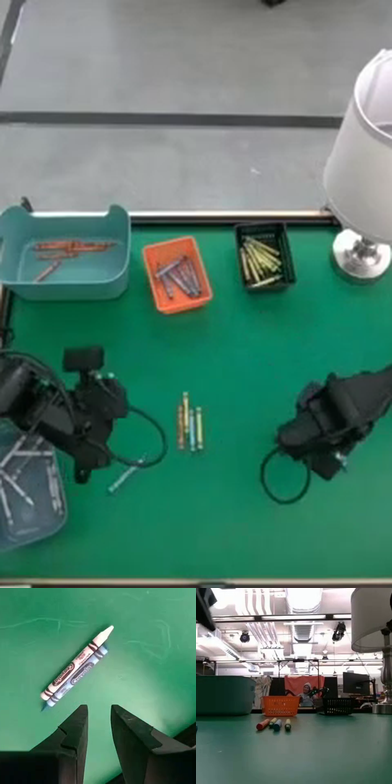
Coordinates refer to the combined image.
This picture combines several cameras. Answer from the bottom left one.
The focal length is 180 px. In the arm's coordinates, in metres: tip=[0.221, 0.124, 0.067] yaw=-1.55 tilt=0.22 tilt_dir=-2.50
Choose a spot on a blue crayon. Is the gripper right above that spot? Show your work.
Blue crayon: pixel (81, 673)
Spot straight below the gripper: (89, 668)
Gap right in the image ≈ -0.007 m
Gap up in the image ≈ -0.005 m
Image right, in the arm's axes = (cos(yaw), sin(yaw)) = (cos(-1.55), sin(-1.55)) = (0.021, -1.000)
Image up, in the arm's axes = (-sin(yaw), cos(yaw)) = (1.000, 0.021)
Move = gap right · image right + gap up · image up = -0.007 · (0.021, -1.000) + (-0.005) · (1.000, 0.021) = (-0.005, 0.007) m
Goal = tip + move = (0.221, 0.124) + (-0.005, 0.007) = (0.216, 0.131) m
Length of the move = √((-0.005)² + 0.007²) = 0.009 m
Lined up (within 0.02 m)? 0.009 < 0.02, so yes
